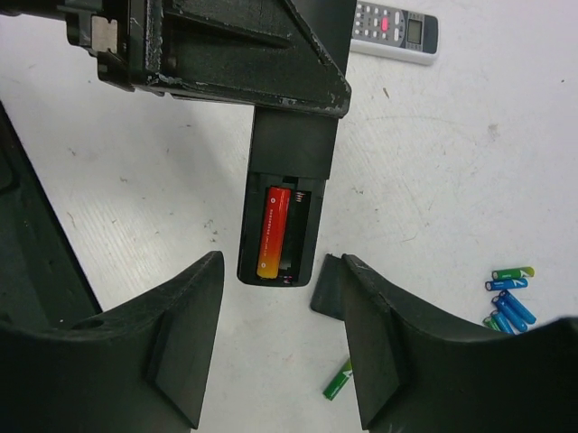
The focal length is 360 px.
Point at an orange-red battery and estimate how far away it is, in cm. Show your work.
Position in the image: (280, 196)
Edge pixels: (265, 278), (280, 187)
Apparent size = √((280 - 265)² + (278 - 187)²) = 92 px
Actual size ≈ 4.4 cm
Distance = focal length × actual size / apparent size = 360 × 4.4 / 92 = 17.2 cm
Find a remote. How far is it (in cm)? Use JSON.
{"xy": [388, 32], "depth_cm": 36.9}
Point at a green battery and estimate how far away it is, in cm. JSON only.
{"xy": [334, 390], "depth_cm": 32.6}
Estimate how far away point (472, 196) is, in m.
0.38
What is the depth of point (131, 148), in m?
0.33
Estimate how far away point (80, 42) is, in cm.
10.0
